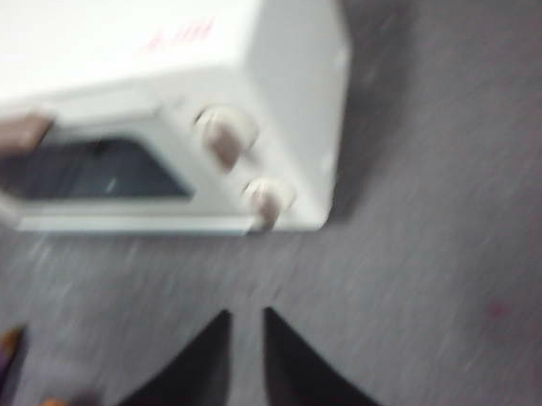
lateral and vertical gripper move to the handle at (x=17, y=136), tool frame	Left 14.3 centimeters / up 2.4 centimeters
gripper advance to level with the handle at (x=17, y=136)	16.5 centimeters
